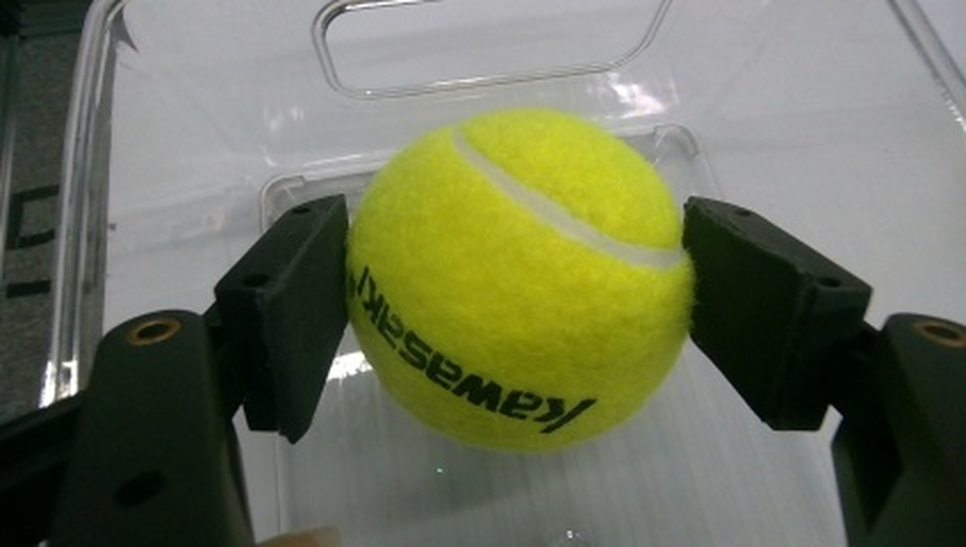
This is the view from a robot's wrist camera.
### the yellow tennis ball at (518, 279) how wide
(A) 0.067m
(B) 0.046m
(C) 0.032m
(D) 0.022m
A

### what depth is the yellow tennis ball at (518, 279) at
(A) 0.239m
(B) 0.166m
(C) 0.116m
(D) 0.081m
D

